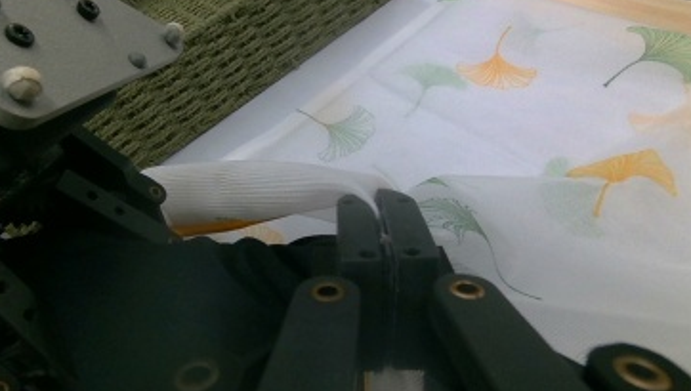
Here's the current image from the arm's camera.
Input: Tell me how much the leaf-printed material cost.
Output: The photo doesn't show what the leaf-printed material cost, so I can't tell.
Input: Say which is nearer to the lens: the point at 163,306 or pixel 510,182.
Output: The point at 163,306
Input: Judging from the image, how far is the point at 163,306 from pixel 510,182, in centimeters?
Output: ~21.3 cm
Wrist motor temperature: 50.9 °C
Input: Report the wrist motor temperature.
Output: The wrist motor temperature is 50.9 °C.
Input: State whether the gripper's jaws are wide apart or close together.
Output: Close together.
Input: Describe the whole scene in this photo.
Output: A black robot gripper is in the foreground, with its jaws at a piece of thin white material. The material is printed with green and orange ginkgo leaves and spreads across the right side of the view. A green woven surface is visible at the upper left.
